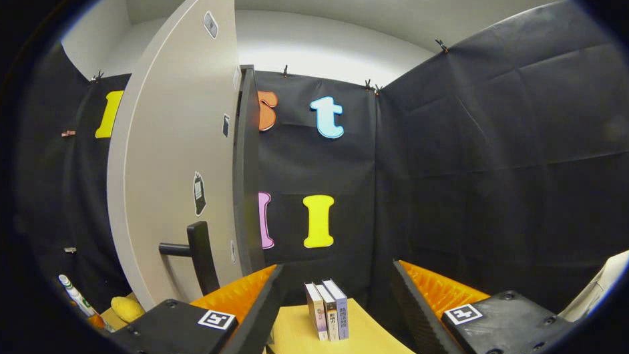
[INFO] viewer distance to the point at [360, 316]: 0.691m
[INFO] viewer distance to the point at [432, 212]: 0.755m
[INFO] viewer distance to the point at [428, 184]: 0.790m
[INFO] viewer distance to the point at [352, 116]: 1.180m
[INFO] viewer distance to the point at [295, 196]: 1.055m
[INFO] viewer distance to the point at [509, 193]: 0.429m
